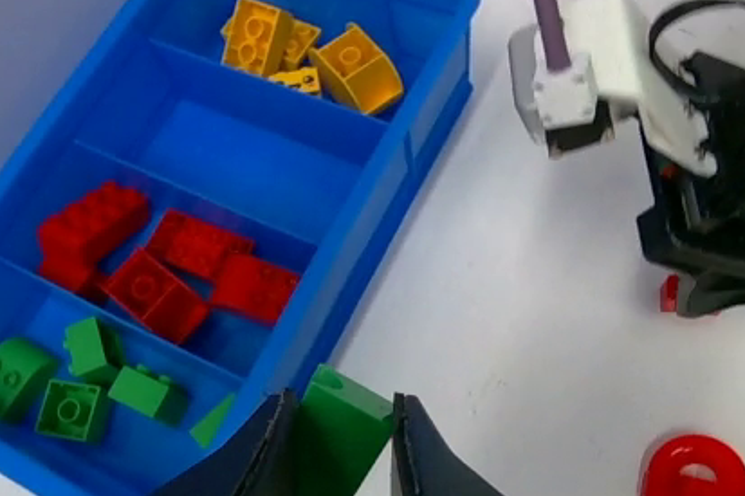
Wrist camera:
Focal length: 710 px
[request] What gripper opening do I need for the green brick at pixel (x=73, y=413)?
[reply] 4 cm.
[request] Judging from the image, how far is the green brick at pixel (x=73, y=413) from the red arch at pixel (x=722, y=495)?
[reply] 36 cm.
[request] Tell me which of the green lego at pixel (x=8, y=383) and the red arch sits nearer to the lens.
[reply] The red arch.
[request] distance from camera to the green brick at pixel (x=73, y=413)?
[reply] 41 cm.
